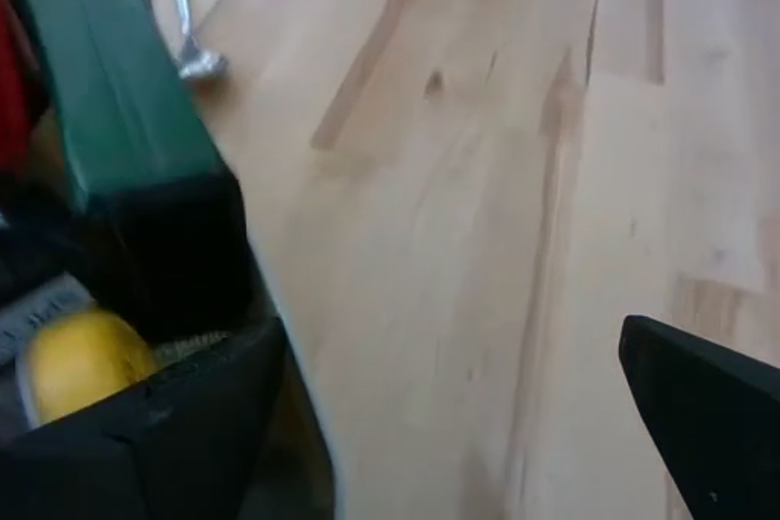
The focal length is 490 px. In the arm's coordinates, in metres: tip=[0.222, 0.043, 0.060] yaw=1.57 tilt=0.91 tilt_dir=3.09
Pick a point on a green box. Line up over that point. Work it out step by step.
Green box: at (123, 111)
Going straight down, the gripper lands at: (424, 423)
Offset right in the picture ≈ -0.066 m
Offset up in the picture ≈ 0.031 m
Picture right, in the arm's axes = (cos(yaw), sin(yaw)) = (cos(1.57), sin(1.57)) = (0.001, 1.000)
Picture up, in the arm's axes = (-sin(yaw), cos(yaw)) = (-1.000, 0.001)
Move = offset right * picture right + offset up * picture up = -0.066 * (0.001, 1.000) + 0.031 * (-1.000, 0.001) = (-0.031, -0.066) m
Goal = tip + move = (0.222, 0.043) + (-0.031, -0.066) = (0.191, -0.023) m
Distance to move = sqrt((-0.031)^2 + (-0.066)^2) = 0.073 m
Already lined up (within 0.02 m)? 0.073 >= 0.02, so no
